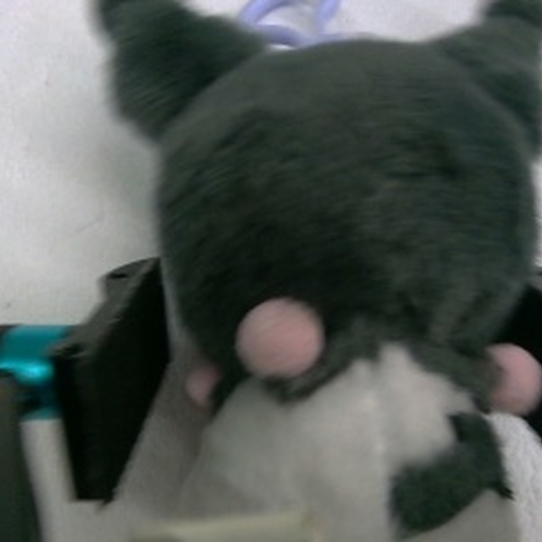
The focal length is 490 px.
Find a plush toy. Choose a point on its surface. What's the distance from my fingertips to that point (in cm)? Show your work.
Where the fingertips would meet: at (311, 299), depth ≈ 11.2 cm
Plush toy: at (351, 150), depth ≈ 6.3 cm
Forward = object depth - fingertip depth = 6.3 - 11.2 = -4.9 cm
Right of the fingertips ≈ 0.1 cm
Down from the fingertips ≈ -2.2 cm
Straight-line distance = √(forward² + right² + down²) = √((-4.9)² + 0.1² + (-2.2)²) = 5.4 cm
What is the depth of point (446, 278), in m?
0.064
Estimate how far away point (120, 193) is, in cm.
11.9
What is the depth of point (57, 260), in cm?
11.4
